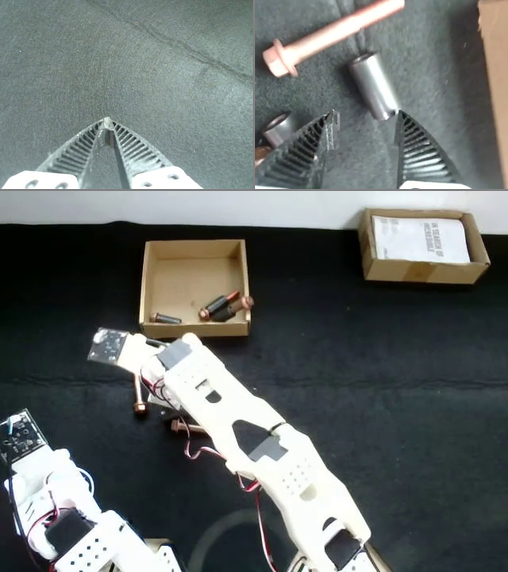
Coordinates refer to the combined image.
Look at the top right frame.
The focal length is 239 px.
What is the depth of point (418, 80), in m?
0.136
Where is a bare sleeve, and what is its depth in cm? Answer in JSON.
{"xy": [374, 85], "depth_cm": 12.2}
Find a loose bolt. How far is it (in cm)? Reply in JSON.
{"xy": [333, 34], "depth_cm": 11.4}
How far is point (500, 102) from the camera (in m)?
0.140
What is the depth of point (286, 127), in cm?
12.6
